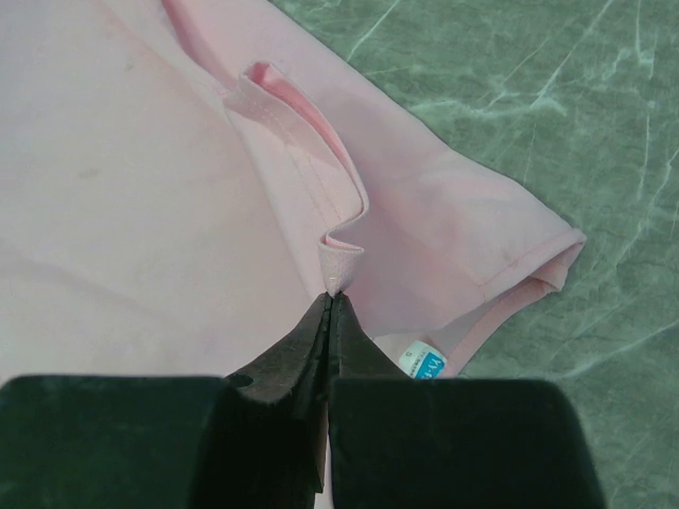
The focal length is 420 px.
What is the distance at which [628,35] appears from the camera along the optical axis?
10.83 inches

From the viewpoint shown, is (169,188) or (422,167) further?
(169,188)

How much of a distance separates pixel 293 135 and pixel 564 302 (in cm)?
20.0

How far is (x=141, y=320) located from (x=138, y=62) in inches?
7.30

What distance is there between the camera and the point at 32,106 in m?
0.303

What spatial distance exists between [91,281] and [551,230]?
0.312 metres

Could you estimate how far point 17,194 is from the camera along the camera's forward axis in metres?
0.300

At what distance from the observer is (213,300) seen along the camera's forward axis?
28.5 cm

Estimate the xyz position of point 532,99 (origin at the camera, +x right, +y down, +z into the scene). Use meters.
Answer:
(0.123, -0.103, 0.278)

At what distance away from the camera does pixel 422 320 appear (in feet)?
0.830

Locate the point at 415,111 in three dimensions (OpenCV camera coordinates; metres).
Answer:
(0.046, -0.095, 0.283)

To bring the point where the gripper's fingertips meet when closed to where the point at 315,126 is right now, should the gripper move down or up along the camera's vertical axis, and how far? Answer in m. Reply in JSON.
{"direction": "up", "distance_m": 0.079}

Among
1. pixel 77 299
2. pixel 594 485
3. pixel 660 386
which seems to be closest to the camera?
pixel 594 485

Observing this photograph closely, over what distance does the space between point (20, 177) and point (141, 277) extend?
119 mm

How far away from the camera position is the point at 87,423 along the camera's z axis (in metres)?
0.032

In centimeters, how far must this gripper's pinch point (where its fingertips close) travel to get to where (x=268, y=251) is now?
14.5

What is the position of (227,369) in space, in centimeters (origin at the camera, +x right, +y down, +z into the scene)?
(-8.1, 7.9, 28.2)

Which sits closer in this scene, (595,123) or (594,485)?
(594,485)

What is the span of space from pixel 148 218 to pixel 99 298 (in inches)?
2.59

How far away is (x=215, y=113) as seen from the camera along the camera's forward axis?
0.292m

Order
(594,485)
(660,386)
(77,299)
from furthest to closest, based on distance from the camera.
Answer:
(77,299), (660,386), (594,485)

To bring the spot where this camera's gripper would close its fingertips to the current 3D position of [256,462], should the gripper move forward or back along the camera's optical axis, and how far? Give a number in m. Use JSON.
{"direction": "back", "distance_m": 0.102}

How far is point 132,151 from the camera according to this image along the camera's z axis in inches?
11.62

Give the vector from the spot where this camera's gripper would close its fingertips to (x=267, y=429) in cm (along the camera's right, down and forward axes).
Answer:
(-0.4, 0.2, -10.1)

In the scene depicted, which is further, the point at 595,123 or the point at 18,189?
the point at 18,189

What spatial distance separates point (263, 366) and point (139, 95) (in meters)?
0.284

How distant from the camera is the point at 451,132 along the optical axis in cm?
28.0
